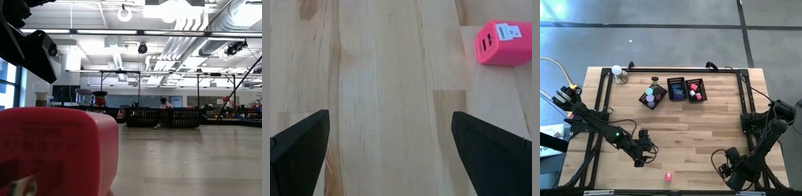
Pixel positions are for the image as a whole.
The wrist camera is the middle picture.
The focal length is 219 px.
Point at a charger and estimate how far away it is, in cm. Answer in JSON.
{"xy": [508, 42], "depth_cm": 18.4}
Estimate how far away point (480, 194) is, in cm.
8.5
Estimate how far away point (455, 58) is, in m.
0.213
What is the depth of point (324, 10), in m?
0.223
